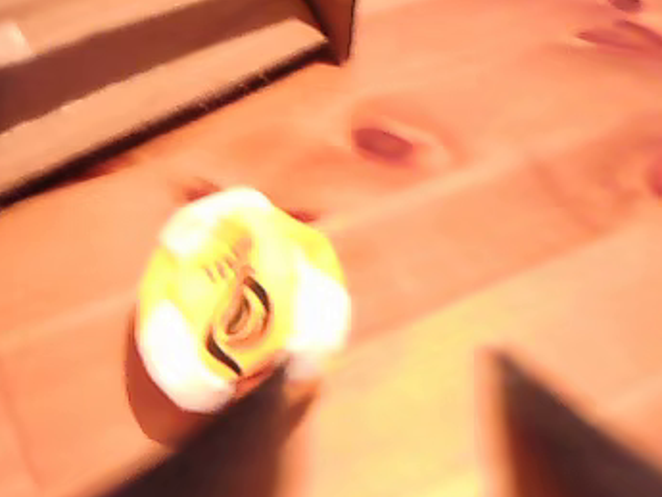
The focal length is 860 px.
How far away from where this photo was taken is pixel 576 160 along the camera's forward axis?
12.31 inches

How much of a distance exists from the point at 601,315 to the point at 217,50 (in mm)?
163

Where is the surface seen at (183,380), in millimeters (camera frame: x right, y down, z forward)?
(-36, 32, 217)

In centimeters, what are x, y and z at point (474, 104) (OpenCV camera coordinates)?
(5.5, -5.5, 32.9)

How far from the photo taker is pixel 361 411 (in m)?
0.243

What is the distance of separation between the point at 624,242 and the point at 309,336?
126mm

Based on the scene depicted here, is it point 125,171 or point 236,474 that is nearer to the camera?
point 236,474

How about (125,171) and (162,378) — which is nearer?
(162,378)

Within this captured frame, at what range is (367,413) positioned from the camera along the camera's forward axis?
243 mm

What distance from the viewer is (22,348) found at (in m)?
0.249

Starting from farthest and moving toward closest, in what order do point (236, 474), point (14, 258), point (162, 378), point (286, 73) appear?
point (286, 73) → point (14, 258) → point (162, 378) → point (236, 474)

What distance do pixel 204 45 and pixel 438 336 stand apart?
0.138 meters

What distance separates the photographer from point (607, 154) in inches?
12.45

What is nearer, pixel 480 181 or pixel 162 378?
pixel 162 378

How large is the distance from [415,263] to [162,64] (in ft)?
0.377

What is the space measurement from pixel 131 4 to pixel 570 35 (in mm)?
182

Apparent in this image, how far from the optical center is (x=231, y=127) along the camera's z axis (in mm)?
310

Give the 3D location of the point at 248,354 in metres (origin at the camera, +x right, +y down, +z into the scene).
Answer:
(-0.020, 0.026, 0.217)

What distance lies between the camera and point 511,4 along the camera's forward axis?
372 mm

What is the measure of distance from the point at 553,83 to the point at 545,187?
0.059 metres

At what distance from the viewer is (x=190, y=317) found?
218 millimetres

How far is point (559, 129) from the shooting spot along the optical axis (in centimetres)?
32.3

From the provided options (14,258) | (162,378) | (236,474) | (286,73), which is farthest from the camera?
(286,73)
